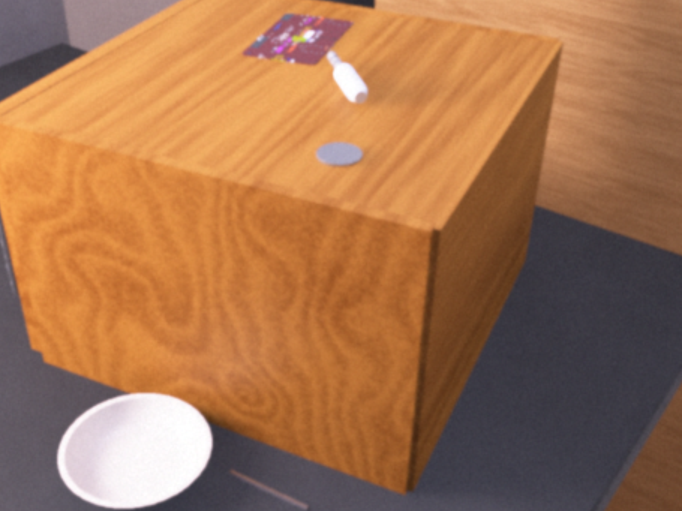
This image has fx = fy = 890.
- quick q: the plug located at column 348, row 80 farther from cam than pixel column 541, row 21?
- no
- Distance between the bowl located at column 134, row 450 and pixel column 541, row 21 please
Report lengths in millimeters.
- 735mm
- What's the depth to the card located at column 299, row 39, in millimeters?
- 624mm
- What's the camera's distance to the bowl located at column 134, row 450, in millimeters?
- 549mm
